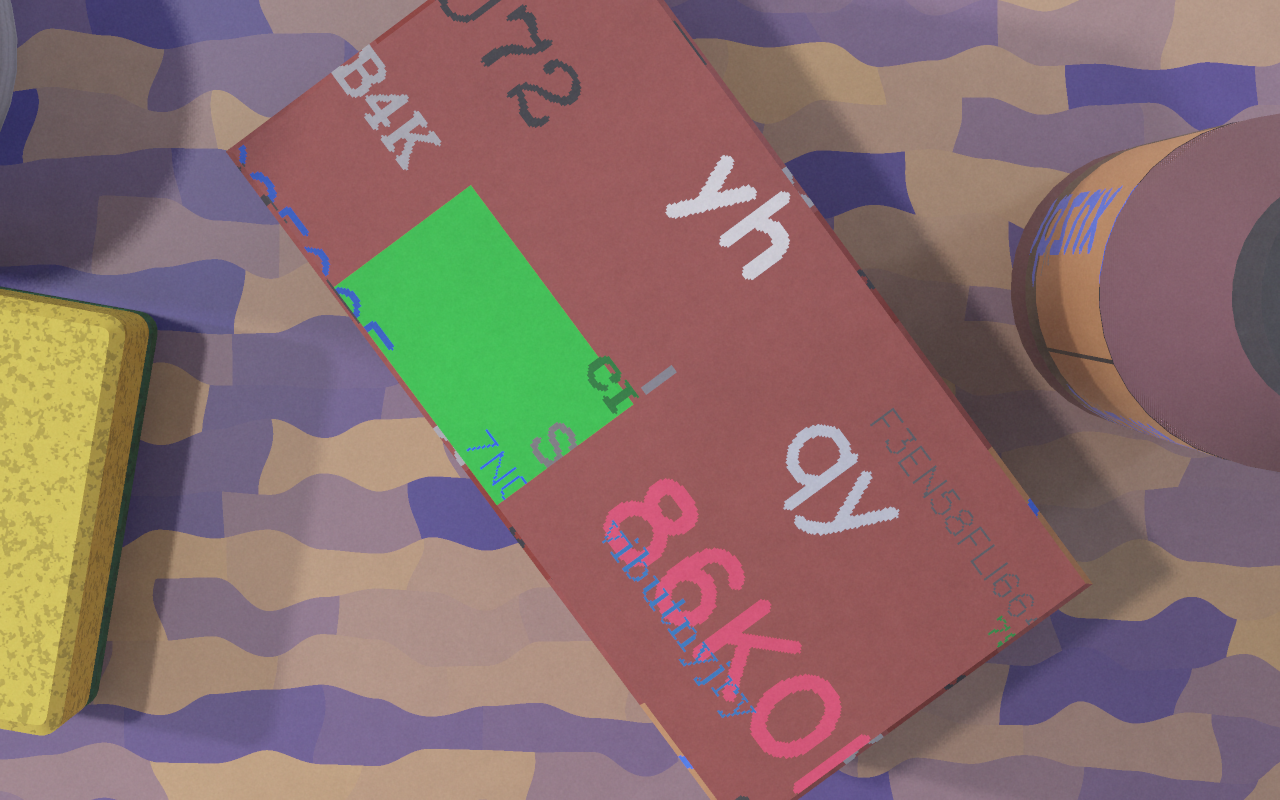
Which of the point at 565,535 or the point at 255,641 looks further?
the point at 255,641

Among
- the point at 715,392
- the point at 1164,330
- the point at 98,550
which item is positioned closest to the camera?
the point at 1164,330

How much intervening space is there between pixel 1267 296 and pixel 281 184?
12.9 cm

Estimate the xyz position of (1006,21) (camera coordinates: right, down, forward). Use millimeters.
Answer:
(60, -62, 385)

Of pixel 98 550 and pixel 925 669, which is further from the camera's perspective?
pixel 98 550

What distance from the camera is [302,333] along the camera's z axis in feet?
1.274

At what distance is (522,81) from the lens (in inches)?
12.28

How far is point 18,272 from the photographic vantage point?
388mm

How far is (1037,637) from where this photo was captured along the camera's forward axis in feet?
1.283

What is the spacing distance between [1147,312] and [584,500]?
0.078 m

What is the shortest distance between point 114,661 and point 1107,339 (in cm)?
17.7

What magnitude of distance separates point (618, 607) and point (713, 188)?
2.27 inches

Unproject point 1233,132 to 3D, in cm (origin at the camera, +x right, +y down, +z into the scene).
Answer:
(7.5, -3.4, 29.8)

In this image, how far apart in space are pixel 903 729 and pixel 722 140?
12.4cm

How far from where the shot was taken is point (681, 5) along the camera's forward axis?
1.264 ft

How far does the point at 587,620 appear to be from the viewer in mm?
316

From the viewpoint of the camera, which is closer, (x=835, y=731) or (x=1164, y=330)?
(x=1164, y=330)

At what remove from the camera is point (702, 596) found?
1.036 feet

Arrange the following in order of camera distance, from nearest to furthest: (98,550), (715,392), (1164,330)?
(1164,330) → (715,392) → (98,550)

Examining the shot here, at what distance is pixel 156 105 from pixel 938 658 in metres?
0.162

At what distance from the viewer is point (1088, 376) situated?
340 mm

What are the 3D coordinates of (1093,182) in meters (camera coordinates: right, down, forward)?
(0.068, -0.032, 0.350)

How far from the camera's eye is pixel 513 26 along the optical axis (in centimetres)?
31.1
